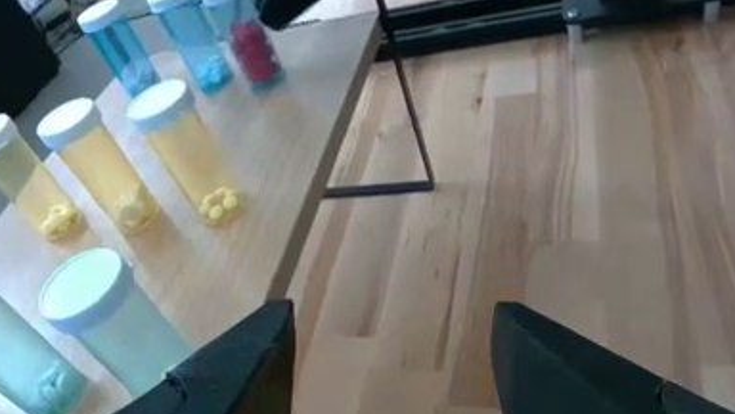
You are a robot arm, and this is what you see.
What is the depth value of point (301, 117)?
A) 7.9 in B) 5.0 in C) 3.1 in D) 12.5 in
D
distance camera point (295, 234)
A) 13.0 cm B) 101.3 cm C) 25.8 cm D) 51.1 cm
C
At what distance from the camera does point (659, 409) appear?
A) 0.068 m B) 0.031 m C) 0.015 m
A
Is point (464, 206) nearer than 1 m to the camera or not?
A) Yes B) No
A
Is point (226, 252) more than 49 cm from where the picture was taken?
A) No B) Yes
A
